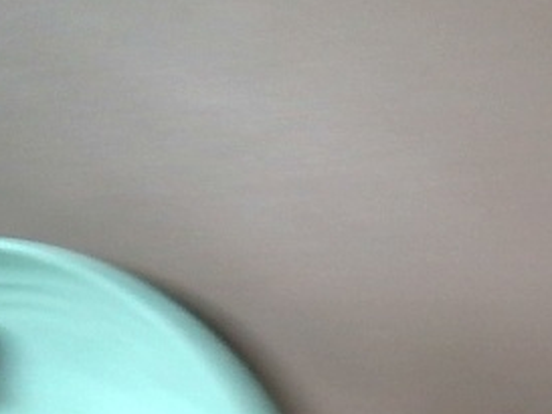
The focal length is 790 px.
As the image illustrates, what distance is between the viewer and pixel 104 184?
0.26 meters

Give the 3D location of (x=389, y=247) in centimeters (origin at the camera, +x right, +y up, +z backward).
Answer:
(3.5, -1.2, -23.7)

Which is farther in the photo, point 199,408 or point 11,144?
point 11,144

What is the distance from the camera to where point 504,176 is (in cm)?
23.0

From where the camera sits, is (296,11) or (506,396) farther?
(296,11)

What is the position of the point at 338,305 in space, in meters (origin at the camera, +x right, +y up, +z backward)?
(0.020, -0.030, -0.239)

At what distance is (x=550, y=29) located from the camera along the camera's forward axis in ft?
0.76

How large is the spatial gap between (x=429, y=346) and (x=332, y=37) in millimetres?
99

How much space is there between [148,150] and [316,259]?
0.06 metres

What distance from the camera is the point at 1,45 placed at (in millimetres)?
269

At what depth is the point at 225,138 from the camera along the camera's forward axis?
250 mm

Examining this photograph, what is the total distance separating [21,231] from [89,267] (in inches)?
1.68

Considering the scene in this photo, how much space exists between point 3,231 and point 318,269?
0.10m

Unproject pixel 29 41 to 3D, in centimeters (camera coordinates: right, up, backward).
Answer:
(-7.5, 5.1, -26.7)

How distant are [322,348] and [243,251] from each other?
3.9cm

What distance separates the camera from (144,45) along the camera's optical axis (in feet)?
0.85

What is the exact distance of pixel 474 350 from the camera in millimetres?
229

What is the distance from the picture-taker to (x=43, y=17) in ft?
0.88

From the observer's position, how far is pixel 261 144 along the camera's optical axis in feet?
0.81

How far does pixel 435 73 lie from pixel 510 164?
0.04m
